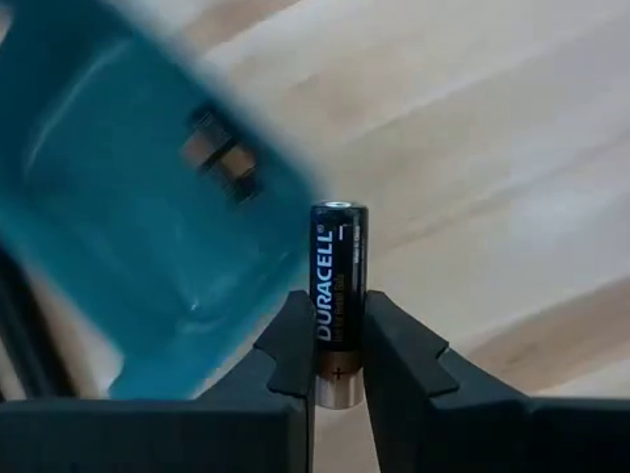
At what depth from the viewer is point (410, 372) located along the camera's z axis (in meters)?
0.068

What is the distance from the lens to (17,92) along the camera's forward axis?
0.242 meters

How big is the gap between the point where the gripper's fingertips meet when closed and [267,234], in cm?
15.4

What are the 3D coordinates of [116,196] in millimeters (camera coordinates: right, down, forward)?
(-127, -25, 267)

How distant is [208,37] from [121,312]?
0.582ft

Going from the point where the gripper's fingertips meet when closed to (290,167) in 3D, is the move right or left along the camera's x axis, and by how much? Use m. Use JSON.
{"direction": "left", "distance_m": 0.022}

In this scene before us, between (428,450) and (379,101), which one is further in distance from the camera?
(379,101)

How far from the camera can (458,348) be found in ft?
0.825

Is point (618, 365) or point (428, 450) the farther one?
point (618, 365)

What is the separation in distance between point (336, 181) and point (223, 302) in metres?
0.102

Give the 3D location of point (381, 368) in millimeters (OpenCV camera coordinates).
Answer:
(13, 26, 82)

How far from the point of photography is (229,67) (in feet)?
0.837

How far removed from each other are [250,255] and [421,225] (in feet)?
0.342

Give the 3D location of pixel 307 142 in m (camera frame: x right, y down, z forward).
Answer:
(-0.004, -0.056, 0.253)

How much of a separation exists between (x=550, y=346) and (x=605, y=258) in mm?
58

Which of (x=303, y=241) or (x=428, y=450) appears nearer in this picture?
(x=428, y=450)

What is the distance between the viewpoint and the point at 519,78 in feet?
0.786

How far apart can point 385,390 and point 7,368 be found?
29.5cm

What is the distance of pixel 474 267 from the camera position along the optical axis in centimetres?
24.8

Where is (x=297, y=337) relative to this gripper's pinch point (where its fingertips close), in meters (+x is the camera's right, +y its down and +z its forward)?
(-0.010, -0.002, -0.032)

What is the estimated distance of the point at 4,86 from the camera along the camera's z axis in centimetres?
23.5

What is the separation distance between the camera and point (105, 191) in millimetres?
267

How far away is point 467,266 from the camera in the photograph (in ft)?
0.814

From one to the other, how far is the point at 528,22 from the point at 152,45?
21.8cm

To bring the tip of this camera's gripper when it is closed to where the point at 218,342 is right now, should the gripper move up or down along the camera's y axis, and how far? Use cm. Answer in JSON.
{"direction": "down", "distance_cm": 4.5}
